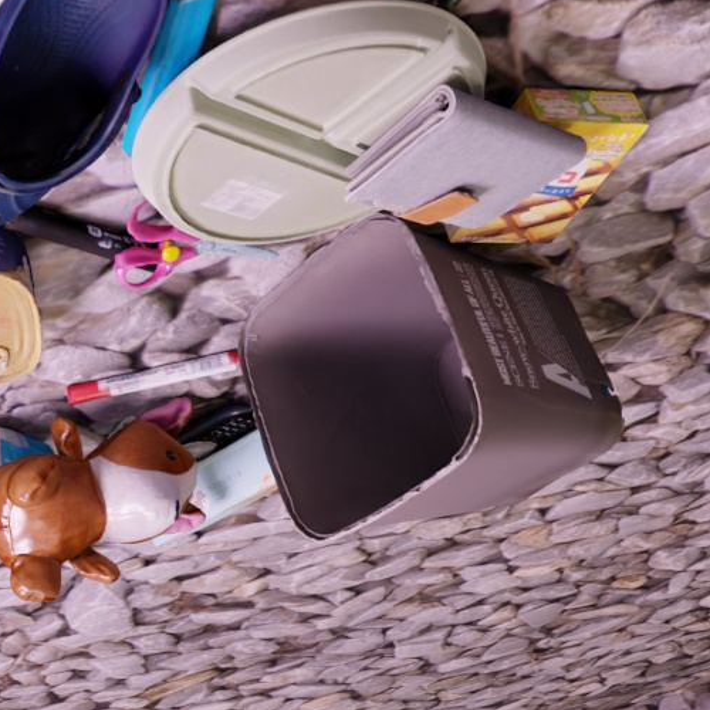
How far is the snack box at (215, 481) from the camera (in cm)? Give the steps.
Edges: (153, 540), (272, 471)
True span across the line of sight: about 12.7 cm
Apparent span = sqrt((272 - 153)^2 + (540 - 471)^2) = 138 px
Focal length: about 1300 px
Distance from the camera = focal length * true span / apparent span = 1300 * 12.7 / 138 = 119.6 cm
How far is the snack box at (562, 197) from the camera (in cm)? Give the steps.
Edges: (451, 240), (636, 97)
True span across the line of sight: about 16.3 cm
Apparent span = sqrt((636 - 451)^2 + (240 - 97)^2) = 234 px
Distance from the camera = focal length * true span / apparent span = 1300 * 16.3 / 234 = 90.6 cm
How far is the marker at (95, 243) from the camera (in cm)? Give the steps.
Edges: (18, 215), (163, 258)
True span across the line of sight: about 10.3 cm
Apparent span = sqrt((163 - 18)^2 + (258 - 215)^2) = 151 px
Distance from the camera = focal length * true span / apparent span = 1300 * 10.3 / 151 = 88.7 cm
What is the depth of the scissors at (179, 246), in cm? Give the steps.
Edges: (137, 206), (272, 257)
True span across the line of sight: about 10.1 cm
Apparent span = sqrt((272 - 137)^2 + (257 - 206)^2) = 144 px
Distance from the camera = focal length * true span / apparent span = 1300 * 10.1 / 144 = 91.2 cm
